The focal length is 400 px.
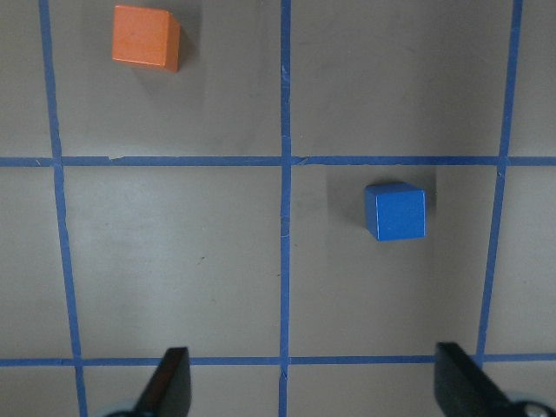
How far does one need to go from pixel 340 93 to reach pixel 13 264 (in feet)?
1.341

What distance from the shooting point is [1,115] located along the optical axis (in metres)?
0.422

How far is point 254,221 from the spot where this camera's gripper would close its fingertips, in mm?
295

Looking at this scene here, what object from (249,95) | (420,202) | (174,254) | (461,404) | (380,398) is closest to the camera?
(461,404)

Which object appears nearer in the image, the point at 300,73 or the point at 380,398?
the point at 300,73

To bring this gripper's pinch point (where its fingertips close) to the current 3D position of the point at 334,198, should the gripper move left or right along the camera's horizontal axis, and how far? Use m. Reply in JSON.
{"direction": "right", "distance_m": 0.048}

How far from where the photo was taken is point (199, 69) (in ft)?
1.366

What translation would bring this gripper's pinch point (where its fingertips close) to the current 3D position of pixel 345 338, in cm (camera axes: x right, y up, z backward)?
(6.6, -9.6, -31.9)

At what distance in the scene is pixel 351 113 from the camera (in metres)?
0.428

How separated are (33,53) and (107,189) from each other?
0.509 ft

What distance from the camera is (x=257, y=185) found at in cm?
44.1

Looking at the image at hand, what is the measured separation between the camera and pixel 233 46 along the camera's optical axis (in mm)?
413

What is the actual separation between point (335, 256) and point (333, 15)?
25.6 cm

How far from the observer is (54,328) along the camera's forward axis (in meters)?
0.470

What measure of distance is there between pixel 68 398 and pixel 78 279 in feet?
0.511

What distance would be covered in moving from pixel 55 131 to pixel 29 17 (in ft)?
0.374

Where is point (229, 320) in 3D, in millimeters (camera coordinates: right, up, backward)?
(-58, -130, -472)

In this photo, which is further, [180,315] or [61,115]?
[180,315]

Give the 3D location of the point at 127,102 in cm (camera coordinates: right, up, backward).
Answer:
(-15.9, 11.0, -42.2)

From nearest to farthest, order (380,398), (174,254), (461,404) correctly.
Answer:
(461,404) → (174,254) → (380,398)

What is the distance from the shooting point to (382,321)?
0.476m

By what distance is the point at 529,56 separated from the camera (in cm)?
42.0

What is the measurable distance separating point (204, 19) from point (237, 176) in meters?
0.162

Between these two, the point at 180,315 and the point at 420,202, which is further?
the point at 180,315

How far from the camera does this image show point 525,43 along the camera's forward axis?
0.417 m

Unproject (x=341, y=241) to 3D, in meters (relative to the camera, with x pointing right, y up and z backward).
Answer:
(0.070, -0.037, -0.456)

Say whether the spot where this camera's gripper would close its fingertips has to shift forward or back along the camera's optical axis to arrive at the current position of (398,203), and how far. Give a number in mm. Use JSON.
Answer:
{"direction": "forward", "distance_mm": 236}
